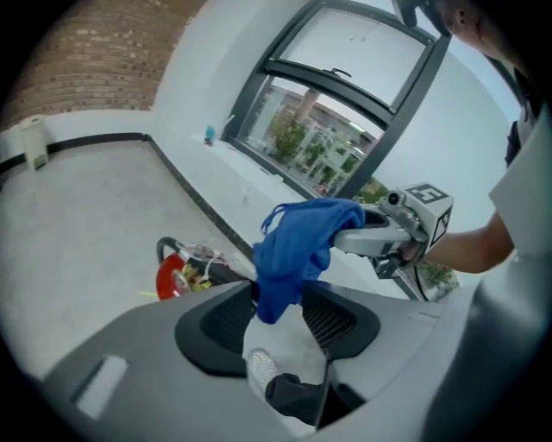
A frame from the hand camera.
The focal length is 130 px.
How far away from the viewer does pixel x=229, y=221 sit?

71.1 cm

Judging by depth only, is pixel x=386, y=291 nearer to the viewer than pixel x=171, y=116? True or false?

true

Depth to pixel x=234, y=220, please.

69.3 cm

